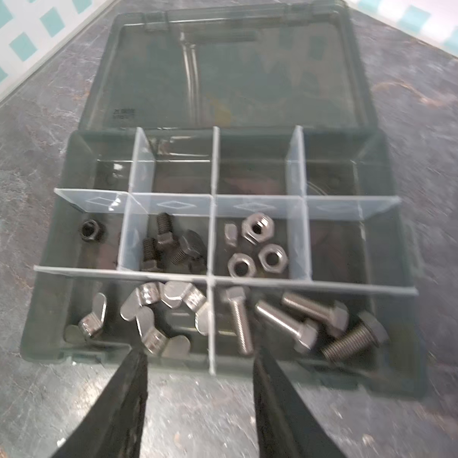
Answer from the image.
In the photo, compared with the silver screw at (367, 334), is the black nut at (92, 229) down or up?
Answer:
up
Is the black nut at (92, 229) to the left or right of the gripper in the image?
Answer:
left
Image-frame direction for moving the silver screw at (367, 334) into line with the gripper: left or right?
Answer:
left
